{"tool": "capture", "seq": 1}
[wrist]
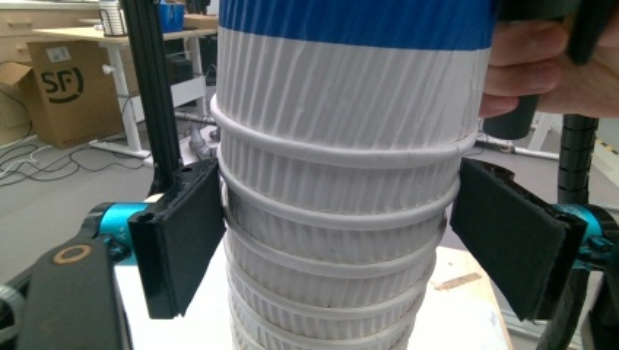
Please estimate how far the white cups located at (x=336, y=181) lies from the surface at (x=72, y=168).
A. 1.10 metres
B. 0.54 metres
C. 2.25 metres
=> C. 2.25 metres
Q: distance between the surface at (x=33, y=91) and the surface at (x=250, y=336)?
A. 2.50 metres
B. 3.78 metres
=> A. 2.50 metres
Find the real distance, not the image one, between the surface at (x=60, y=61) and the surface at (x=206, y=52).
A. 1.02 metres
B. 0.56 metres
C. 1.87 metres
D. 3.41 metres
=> C. 1.87 metres
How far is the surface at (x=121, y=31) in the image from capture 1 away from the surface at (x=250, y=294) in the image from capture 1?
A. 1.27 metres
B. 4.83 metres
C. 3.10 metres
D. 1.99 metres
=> D. 1.99 metres
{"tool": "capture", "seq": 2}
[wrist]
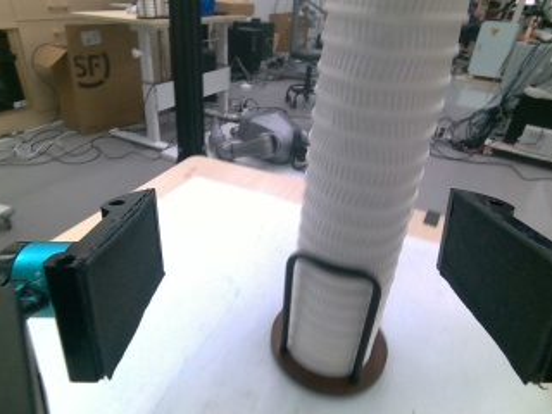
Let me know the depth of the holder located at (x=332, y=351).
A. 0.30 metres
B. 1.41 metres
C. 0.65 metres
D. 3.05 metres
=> A. 0.30 metres
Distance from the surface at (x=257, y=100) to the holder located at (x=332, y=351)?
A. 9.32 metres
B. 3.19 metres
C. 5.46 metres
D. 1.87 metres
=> B. 3.19 metres
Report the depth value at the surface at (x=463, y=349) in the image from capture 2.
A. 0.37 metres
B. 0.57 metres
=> A. 0.37 metres
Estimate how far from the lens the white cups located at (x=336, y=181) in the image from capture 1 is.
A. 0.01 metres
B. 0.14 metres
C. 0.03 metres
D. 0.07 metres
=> D. 0.07 metres
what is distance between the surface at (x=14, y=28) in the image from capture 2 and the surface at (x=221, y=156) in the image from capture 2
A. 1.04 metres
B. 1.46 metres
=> B. 1.46 metres
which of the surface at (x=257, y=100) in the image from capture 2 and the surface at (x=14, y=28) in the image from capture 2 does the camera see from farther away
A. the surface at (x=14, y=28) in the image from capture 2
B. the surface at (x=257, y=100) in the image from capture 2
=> B. the surface at (x=257, y=100) in the image from capture 2
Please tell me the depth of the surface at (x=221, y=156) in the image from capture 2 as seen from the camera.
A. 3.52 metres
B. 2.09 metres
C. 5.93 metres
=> B. 2.09 metres
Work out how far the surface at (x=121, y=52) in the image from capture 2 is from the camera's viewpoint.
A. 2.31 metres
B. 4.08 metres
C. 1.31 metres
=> A. 2.31 metres
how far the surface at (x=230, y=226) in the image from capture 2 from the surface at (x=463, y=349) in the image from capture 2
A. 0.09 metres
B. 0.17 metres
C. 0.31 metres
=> C. 0.31 metres
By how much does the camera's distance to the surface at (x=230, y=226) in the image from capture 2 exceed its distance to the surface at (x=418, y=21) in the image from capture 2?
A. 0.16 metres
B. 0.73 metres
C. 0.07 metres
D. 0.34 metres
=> D. 0.34 metres
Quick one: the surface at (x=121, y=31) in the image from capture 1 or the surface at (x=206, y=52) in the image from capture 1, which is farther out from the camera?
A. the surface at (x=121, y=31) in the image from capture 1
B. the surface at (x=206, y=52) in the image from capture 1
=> B. the surface at (x=206, y=52) in the image from capture 1
